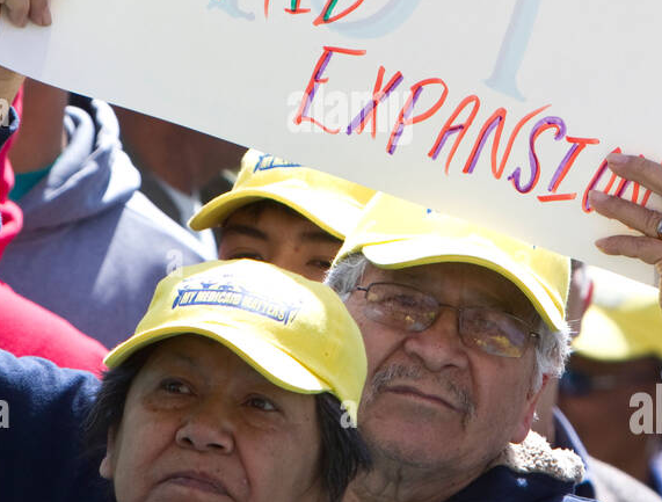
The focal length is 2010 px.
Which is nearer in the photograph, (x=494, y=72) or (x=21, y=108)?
(x=494, y=72)

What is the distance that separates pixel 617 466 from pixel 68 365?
1990 mm

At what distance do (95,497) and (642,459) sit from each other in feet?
7.17

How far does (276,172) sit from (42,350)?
500mm

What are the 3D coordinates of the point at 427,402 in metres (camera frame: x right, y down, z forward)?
(0.14, 0.22, 2.97)

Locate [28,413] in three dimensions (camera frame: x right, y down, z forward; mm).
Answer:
(-443, 237, 2950)

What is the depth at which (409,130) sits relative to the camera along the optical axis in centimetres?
283

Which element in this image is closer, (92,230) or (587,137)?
(587,137)

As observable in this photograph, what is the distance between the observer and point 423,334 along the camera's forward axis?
9.93ft

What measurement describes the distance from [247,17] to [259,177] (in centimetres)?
53

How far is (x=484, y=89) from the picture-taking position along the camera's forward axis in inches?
112

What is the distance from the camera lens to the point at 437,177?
283 cm

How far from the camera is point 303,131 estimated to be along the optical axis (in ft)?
9.25

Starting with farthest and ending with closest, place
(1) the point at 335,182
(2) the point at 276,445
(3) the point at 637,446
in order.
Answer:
1. (3) the point at 637,446
2. (1) the point at 335,182
3. (2) the point at 276,445

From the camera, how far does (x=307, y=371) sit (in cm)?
262

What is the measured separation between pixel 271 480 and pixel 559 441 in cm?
115

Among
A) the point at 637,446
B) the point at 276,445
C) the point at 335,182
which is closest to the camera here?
the point at 276,445

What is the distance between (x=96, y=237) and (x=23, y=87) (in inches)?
11.7

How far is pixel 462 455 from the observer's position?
2.98 metres

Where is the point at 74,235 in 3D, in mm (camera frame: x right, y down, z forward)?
(-454, -27, 3563)

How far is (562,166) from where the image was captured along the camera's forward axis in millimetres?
2825

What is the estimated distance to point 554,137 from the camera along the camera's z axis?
283cm

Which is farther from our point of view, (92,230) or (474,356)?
(92,230)
